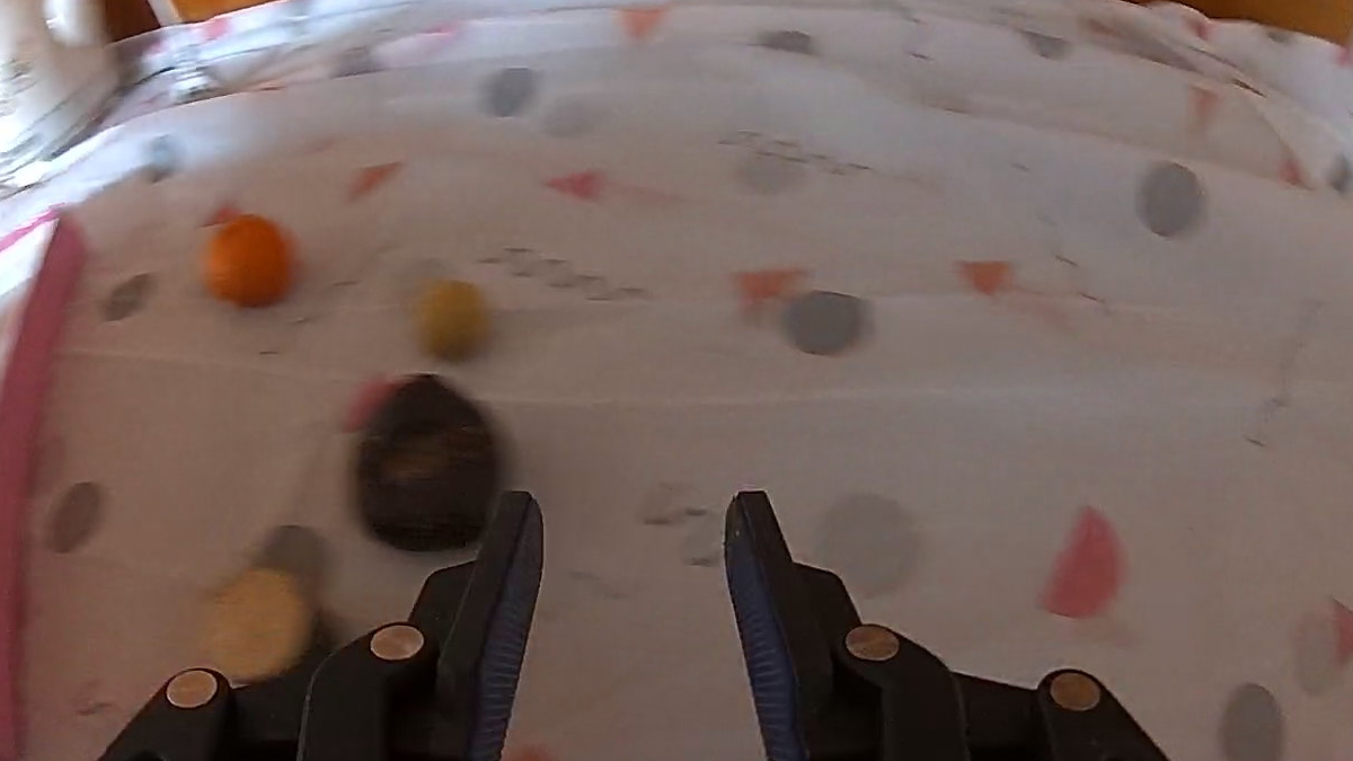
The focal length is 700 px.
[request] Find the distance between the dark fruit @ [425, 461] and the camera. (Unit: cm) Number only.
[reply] 17
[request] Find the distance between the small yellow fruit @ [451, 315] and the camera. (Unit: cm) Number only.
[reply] 22
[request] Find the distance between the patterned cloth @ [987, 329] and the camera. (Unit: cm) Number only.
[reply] 21
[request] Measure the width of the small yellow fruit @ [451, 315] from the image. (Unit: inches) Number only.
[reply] 1
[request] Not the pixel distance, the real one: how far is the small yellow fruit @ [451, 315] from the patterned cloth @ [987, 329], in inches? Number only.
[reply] 7
